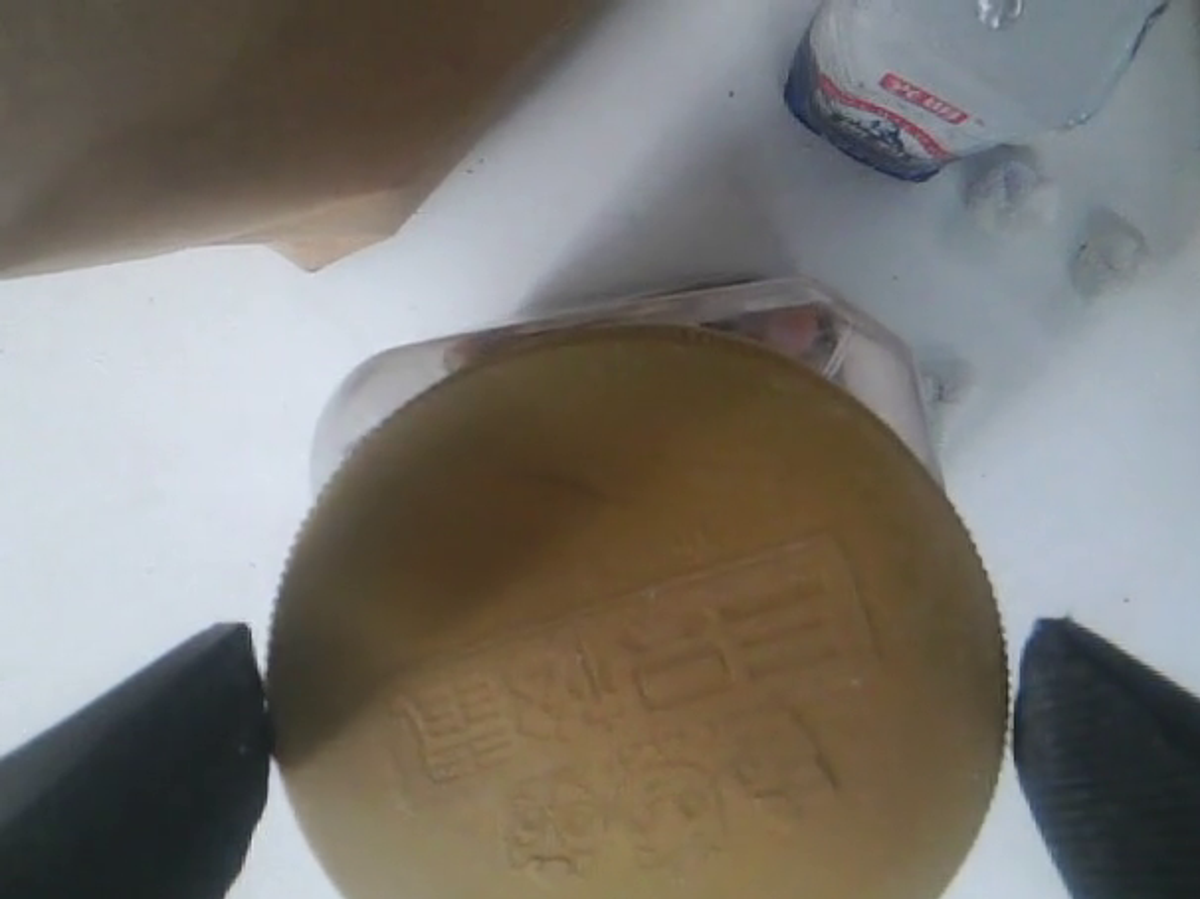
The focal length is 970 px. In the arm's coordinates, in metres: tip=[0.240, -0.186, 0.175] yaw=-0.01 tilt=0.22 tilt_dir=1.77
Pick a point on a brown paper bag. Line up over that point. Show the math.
Brown paper bag: at (169, 123)
Going straight down, the gripper lands at: (644, 690)
Offset right in the picture ≈ -0.067 m
Offset up in the picture ≈ 0.070 m
Picture right, in the arm's axes = (cos(yaw), sin(yaw)) = (cos(-0.01), sin(-0.01)) = (1.000, -0.010)
Picture up, in the arm's axes = (-sin(yaw), cos(yaw)) = (0.010, 1.000)
Move = offset right × picture right + offset up × picture up = -0.067 × (1.000, -0.010) + 0.070 × (0.010, 1.000) = (-0.066, 0.071) m
Target = tip + move = (0.240, -0.186) + (-0.066, 0.071) = (0.174, -0.115) m
Distance to move = √((-0.066)² + 0.071²) = 0.097 m
Already lined up (within 0.02 m)? 0.097 ≥ 0.02, so no
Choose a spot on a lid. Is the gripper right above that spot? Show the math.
Lid: at (636, 672)
Going straight down, the gripper lands at: (644, 690)
Offset right in the picture ≈ -0.001 m
Offset up in the picture ≈ 0.006 m
Picture right, in the arm's axes = (cos(yaw), sin(yaw)) = (cos(-0.01), sin(-0.01)) = (1.000, -0.010)
Picture up, in the arm's axes = (-sin(yaw), cos(yaw)) = (0.010, 1.000)
Move = offset right × picture right + offset up × picture up = -0.001 × (1.000, -0.010) + 0.006 × (0.010, 1.000) = (-0.001, 0.006) m
Target = tip + move = (0.240, -0.186) + (-0.001, 0.006) = (0.239, -0.180) m
Distance to move = √((-0.001)² + 0.006²) = 0.006 m
Lined up (within 0.02 m)? 0.006 < 0.02, so yes
